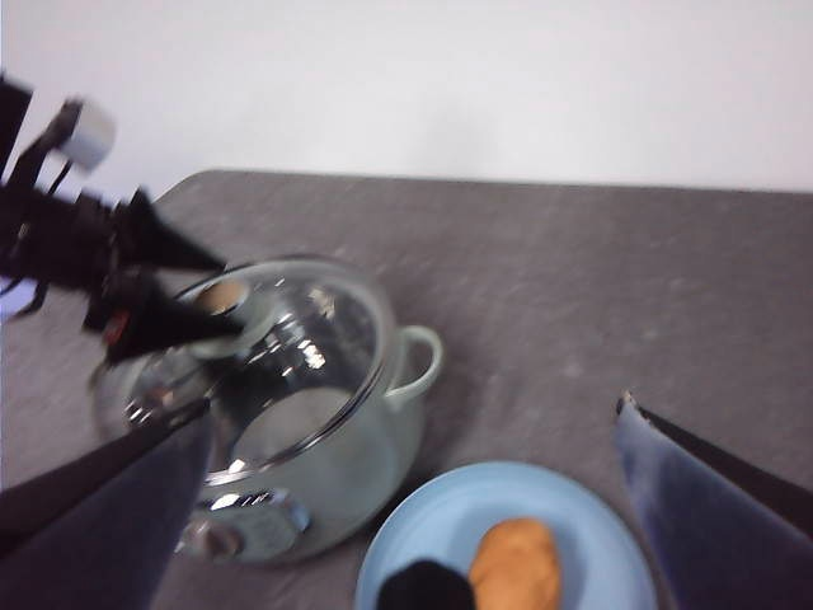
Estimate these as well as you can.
How far ahead of the fingertips is the plate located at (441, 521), measured along the gripper's pointing direction? Round it. Don't use digits.

twenty-five centimetres

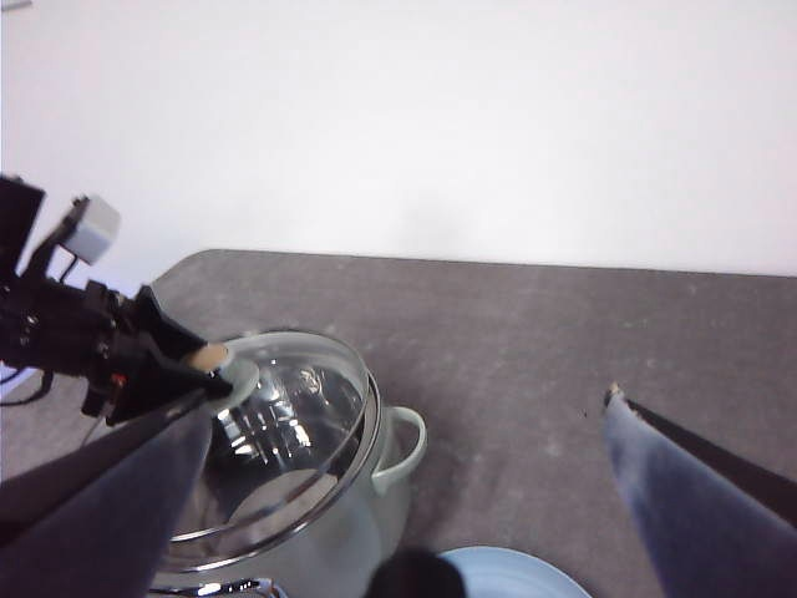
How far ahead of the fingertips is the plate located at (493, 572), measured along the gripper's pointing direction? Round it. Don't use digits.

twenty-three centimetres

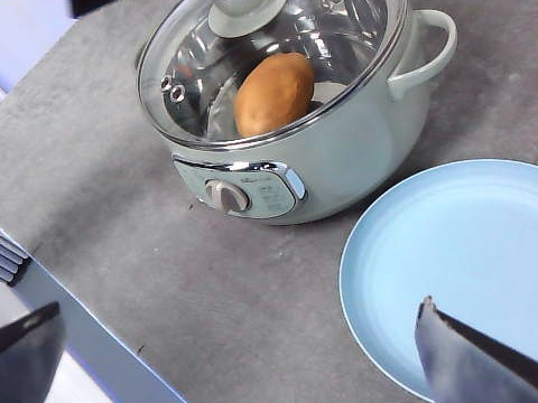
How far ahead of the fingertips is the potato, measured along the gripper's pointing direction? Round it. Don't use digits.

thirty-three centimetres

